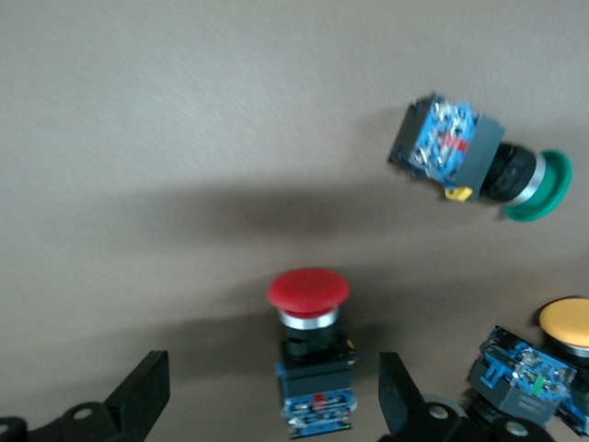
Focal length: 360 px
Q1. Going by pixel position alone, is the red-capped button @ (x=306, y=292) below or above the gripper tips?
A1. In the picture, the red-capped button @ (x=306, y=292) is above the gripper tips.

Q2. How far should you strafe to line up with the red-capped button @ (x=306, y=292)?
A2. Something like 1.4cm to the right.

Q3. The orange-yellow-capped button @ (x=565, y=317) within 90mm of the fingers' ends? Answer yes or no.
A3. No.

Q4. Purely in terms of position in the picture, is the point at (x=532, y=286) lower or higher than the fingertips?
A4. In the picture, the point at (x=532, y=286) appears higher than the fingertips.

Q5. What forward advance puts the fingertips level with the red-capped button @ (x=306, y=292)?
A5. 0.7cm ahead.

